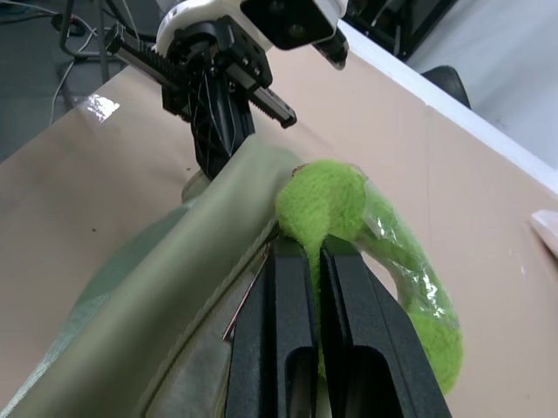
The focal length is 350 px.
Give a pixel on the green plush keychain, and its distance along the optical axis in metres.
(348,218), 0.10 m
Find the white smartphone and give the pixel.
not in view
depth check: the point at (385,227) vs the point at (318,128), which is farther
the point at (318,128)
